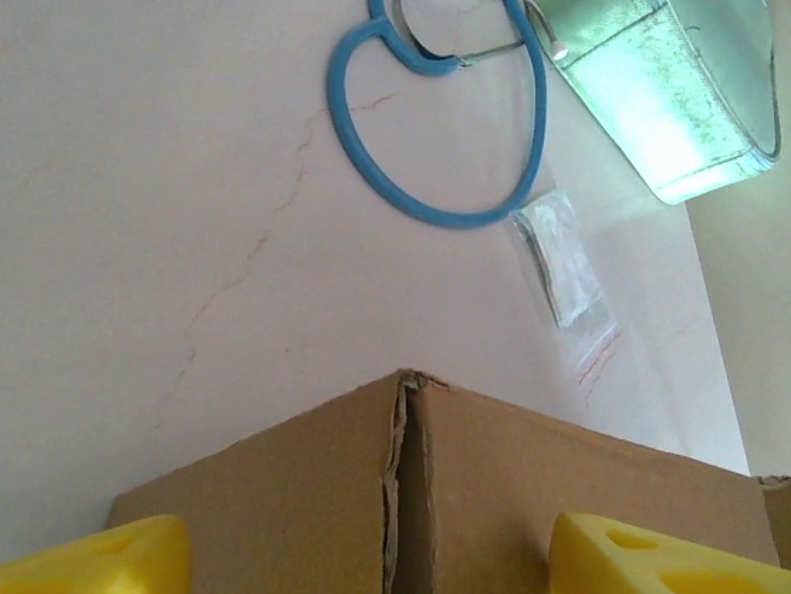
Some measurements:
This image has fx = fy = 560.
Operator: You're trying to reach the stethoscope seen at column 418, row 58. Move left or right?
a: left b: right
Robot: b: right
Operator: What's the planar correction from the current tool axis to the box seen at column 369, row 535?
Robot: 0 millimetres to the right; 7 millimetres up
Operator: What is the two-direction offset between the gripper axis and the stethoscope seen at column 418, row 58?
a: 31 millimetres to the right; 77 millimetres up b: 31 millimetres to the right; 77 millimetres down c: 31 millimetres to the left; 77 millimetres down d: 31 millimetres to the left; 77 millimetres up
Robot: a: 31 millimetres to the right; 77 millimetres up
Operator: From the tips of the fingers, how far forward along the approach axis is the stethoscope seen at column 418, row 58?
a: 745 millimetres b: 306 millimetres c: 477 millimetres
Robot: b: 306 millimetres
